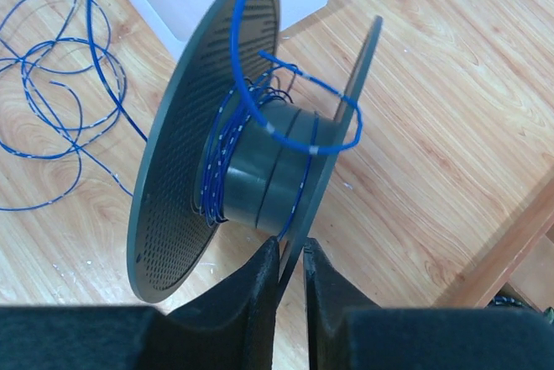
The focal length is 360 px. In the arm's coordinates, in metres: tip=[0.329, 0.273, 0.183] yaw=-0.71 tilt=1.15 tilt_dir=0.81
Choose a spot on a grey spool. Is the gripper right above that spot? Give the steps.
Grey spool: pixel (170, 235)
Spot straight below the gripper: (274, 275)
Error right in the picture ≈ -0.054 m
Error up in the picture ≈ 0.008 m
Picture right, in the arm's axes = (cos(yaw), sin(yaw)) = (cos(-0.71), sin(-0.71)) = (0.758, -0.652)
Picture up, in the arm's axes = (-sin(yaw), cos(yaw)) = (0.652, 0.758)
Move = error right × picture right + error up × picture up = -0.054 × (0.758, -0.652) + 0.008 × (0.652, 0.758) = (-0.036, 0.041) m
Target = tip + move = (0.329, 0.273) + (-0.036, 0.041) = (0.293, 0.314) m
Distance to move = √((-0.036)² + 0.041²) = 0.055 m
Lined up (within 0.02 m)? 0.055 ≥ 0.02, so no
